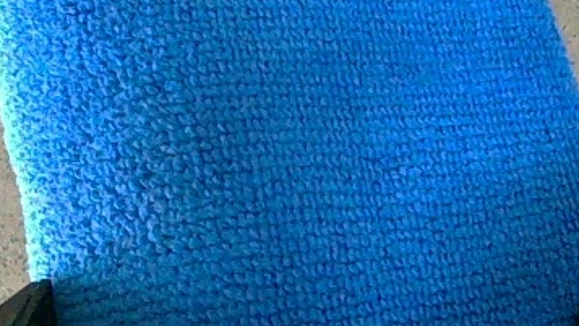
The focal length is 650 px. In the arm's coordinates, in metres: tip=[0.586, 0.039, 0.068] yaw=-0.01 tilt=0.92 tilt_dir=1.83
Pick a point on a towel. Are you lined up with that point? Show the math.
Towel: at (325, 221)
Spot straight below the gripper: (307, 309)
Gap right in the picture ≈ 0.005 m
Gap up in the picture ≈ 0.012 m
Picture right, in the arm's axes = (cos(yaw), sin(yaw)) = (cos(-0.01), sin(-0.01)) = (1.000, -0.010)
Picture up, in the arm's axes = (-sin(yaw), cos(yaw)) = (0.010, 1.000)
Move = gap right × picture right + gap up × picture up = 0.005 × (1.000, -0.010) + 0.012 × (0.010, 1.000) = (0.005, 0.012) m
New position = tip + move = (0.586, 0.039) + (0.005, 0.012) = (0.591, 0.051) m
Distance to move = √(0.005² + 0.012²) = 0.013 m
Lined up (within 0.02 m)? 0.013 < 0.02, so yes
